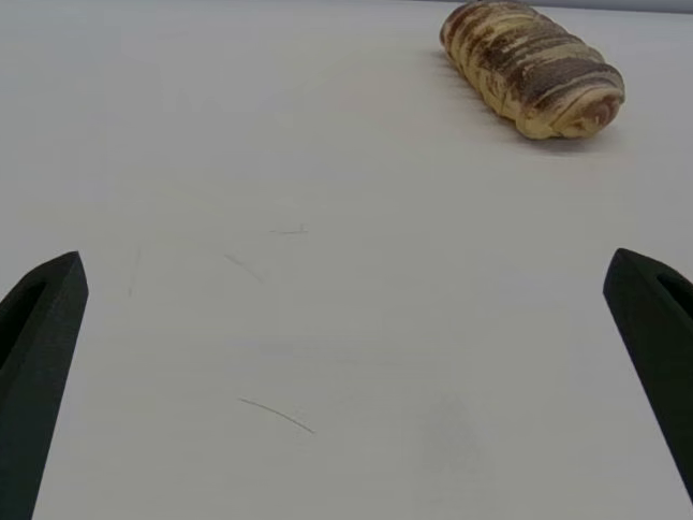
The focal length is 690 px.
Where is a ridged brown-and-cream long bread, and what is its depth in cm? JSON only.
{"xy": [543, 78], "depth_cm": 39.3}
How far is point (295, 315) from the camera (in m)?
0.29
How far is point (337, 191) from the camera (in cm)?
36.0
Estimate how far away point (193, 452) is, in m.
0.24
